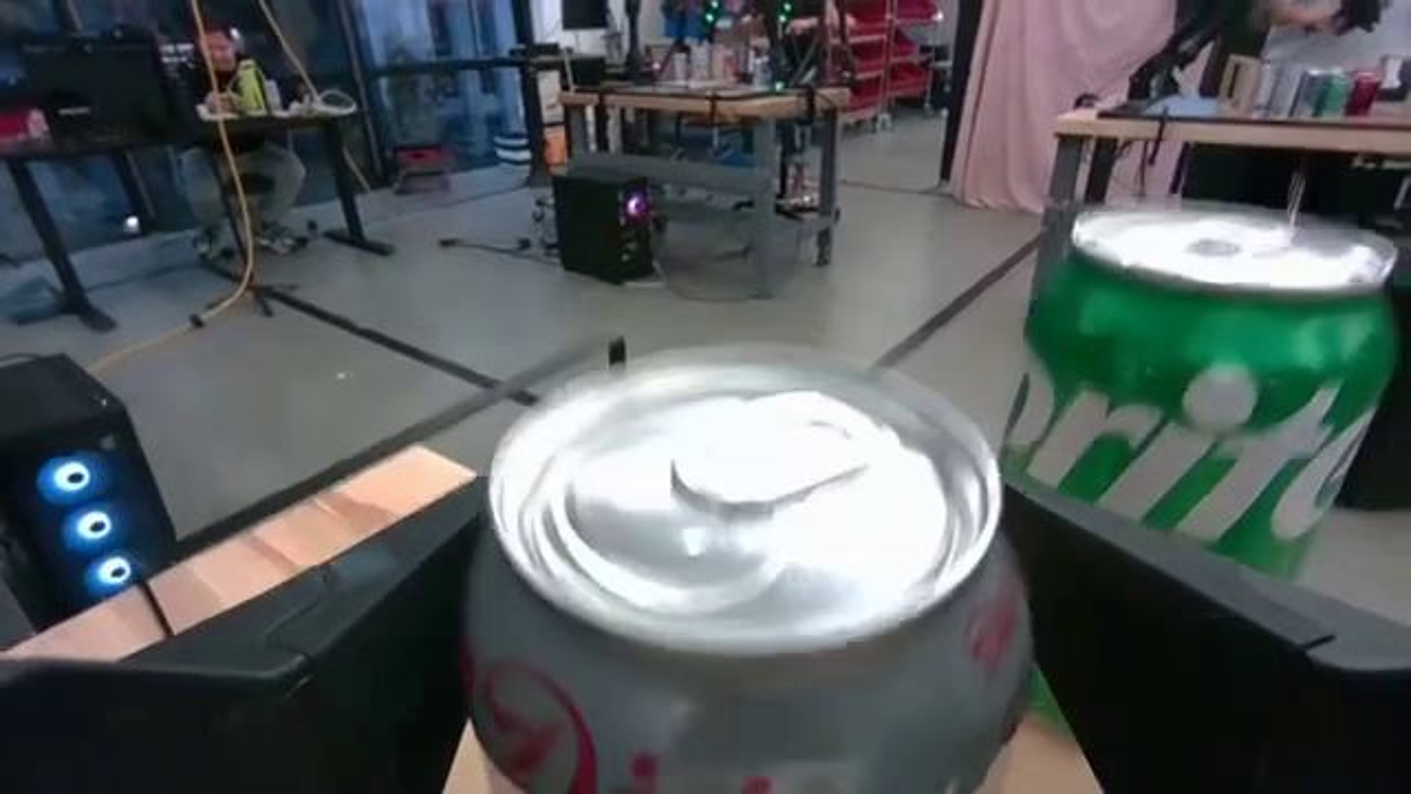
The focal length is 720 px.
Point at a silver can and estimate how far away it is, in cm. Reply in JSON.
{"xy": [739, 550], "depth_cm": 7.4}
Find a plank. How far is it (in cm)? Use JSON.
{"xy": [263, 561], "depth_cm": 47.3}
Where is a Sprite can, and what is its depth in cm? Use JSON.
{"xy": [1202, 398], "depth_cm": 12.8}
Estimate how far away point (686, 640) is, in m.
0.066
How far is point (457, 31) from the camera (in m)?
4.725
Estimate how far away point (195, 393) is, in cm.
248.3
